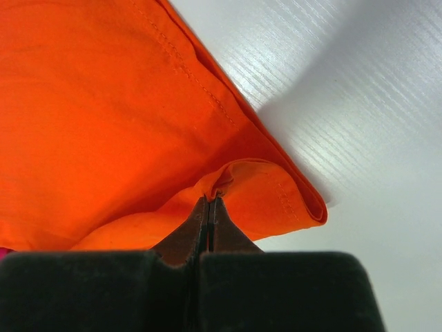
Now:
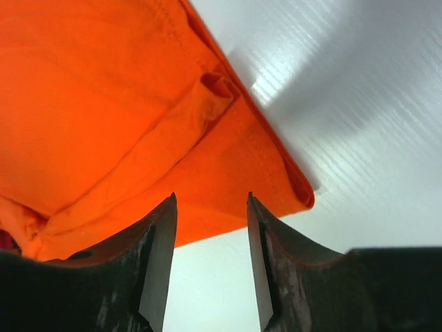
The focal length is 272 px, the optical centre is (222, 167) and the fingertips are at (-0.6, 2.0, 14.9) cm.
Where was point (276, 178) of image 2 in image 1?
[290, 198]
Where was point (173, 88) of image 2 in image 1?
[182, 116]
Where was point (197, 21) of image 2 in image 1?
[205, 53]
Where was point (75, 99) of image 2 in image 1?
[82, 128]
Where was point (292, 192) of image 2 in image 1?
[306, 209]
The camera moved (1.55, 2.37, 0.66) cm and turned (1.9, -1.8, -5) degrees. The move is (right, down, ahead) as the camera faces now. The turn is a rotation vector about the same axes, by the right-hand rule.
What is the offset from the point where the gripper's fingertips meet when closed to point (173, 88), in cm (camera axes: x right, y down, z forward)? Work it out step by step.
In image 1: (182, 116)
Lens distortion: small
Without the rotation = (182, 116) rotated by (-1.9, 1.8, 5) degrees = (195, 123)
Shift in y = 123 − 88 = 35 px
Pixels from centre = 123 − 167 = -44 px
Depth = (focal length × move down − pixels from centre × move ahead) ÷ shift = (272 × 2.37 − (-44) × 0.66) ÷ 35 = (644.64 − (-29.04)) ÷ 35 = 673.68 ÷ 35 = 19.2 cm
Right of the camera = (x − centre x) × depth ÷ focal length = (173 − 222) × 19.2 ÷ 272 = -3.5 cm
Down from the camera = (y − centre y) × depth ÷ focal length = (88 − 167) × 19.2 ÷ 272 = -5.6 cm
Offset = (right, down, depth) − fingertips = (-3.5, -5.6, 19.2) − (-0.6, 2.0, 14.9) = (-2.9, -7.6, 4.3) cm
Between the fingers? no
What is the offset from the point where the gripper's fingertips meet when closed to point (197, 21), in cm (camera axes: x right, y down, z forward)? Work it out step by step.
In image 1: (205, 53)
Lens distortion: small
Without the rotation = (205, 53) rotated by (-1.9, 1.8, 5) degrees = (223, 63)
Shift in y = 63 − 21 = 42 px
Pixels from centre = 63 − 167 = -104 px
Depth = (focal length × move down − pixels from centre × move ahead) ÷ shift = (272 × 2.37 − (-104) × 0.66) ÷ 42 = (644.64 − (-68.64)) ÷ 42 = 713.28 ÷ 42 = 17.0 cm
Right of the camera = (x − centre x) × depth ÷ focal length = (197 − 222) × 17.0 ÷ 272 = -1.6 cm
Down from the camera = (y − centre y) × depth ÷ focal length = (21 − 167) × 17.0 ÷ 272 = -9.1 cm
Offset = (right, down, depth) − fingertips = (-1.6, -9.1, 17.0) − (-0.6, 2.0, 14.9) = (-1.0, -11.1, 2.1) cm
Between the fingers? no
